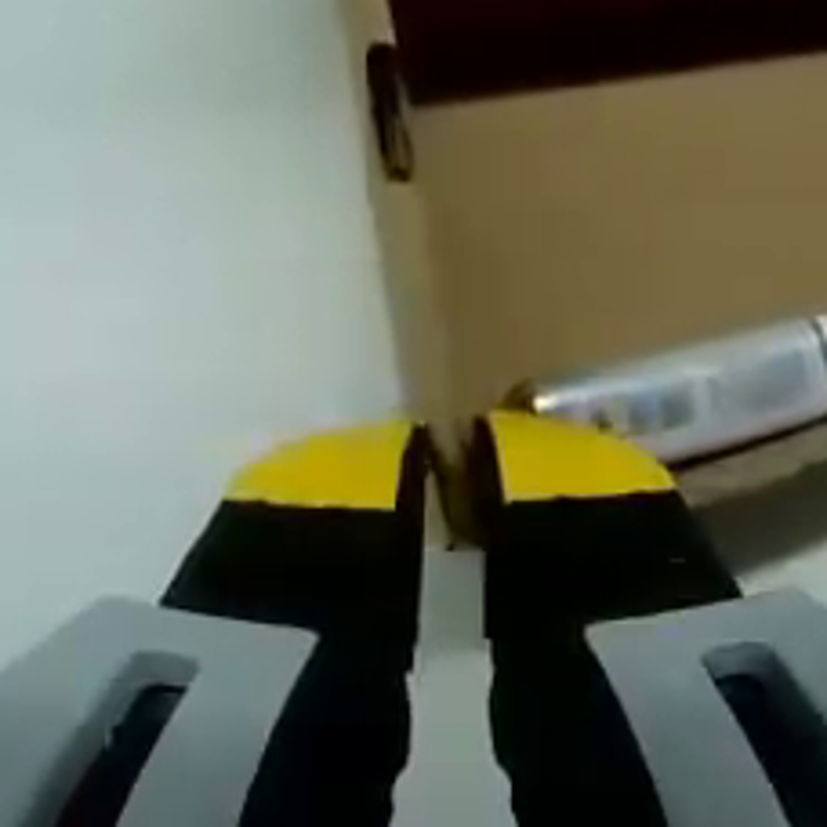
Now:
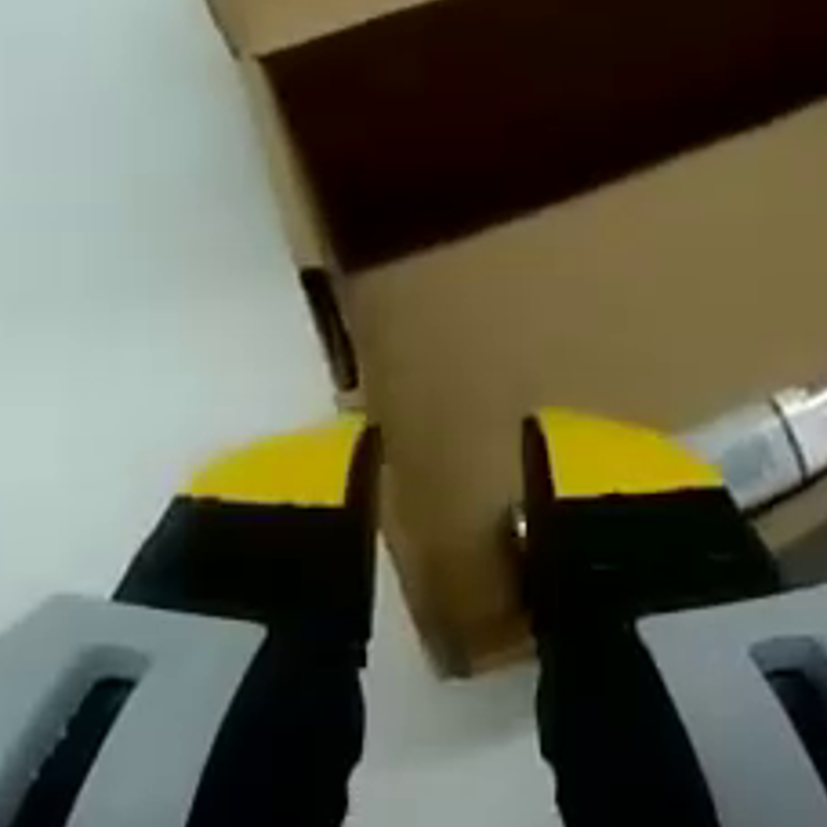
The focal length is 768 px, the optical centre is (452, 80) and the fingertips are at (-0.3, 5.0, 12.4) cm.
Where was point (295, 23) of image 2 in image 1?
out of view
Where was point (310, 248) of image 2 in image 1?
[381, 25]
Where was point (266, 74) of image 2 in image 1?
out of view
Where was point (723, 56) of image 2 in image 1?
out of view
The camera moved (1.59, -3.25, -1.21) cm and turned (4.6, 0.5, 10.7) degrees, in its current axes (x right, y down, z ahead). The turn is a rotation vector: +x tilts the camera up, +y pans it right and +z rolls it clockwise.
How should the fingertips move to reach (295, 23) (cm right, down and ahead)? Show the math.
Match in image 1: out of view, so can't triangulate
Estimated depth ≈ 20.7 cm
Right of the camera = (x − centre x) × depth / focal length = (295 − 452) × 20.7 / 768 = -4.2 cm
Down from the camera = (y − centre y) × depth / focal length = (23 − 80) × 20.7 / 768 = -1.5 cm
Offset = (right, down, depth) − fingertips = (-4.2, -1.5, 20.7) − (-0.3, 5.0, 12.4) = (-3.9, -6.5, 8.3) cm
Between the fingers? no
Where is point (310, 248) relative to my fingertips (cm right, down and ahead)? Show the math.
Match in image 1: (381, 25)
Lens distortion: small
With the camera's turn undone = (381, 25) rotated by (-4.6, -0.5, -10.7) degrees = (371, 101)
Disparity in y = 101 − 248 = -147 px
Pixels from centre = 101 − 80 = 21 px
Depth = (focal length × move down − pixels from centre × move ahead) / disparity = (768 × (-3.25) − 21 × (-1.21)) / (-147) = (-2496 − (-25.41)) / (-147) = -2470.59 / (-147) = 16.8 cm
Right of the camera ≈ -3.2 cm
Down from the camera ≈ 3.8 cm
Offset = (right, down, depth) − fingertips = (-3.2, 3.8, 16.8) − (-0.3, 5.0, 12.4) = (-2.9, -1.2, 4.4) cm
Between the fingers? no
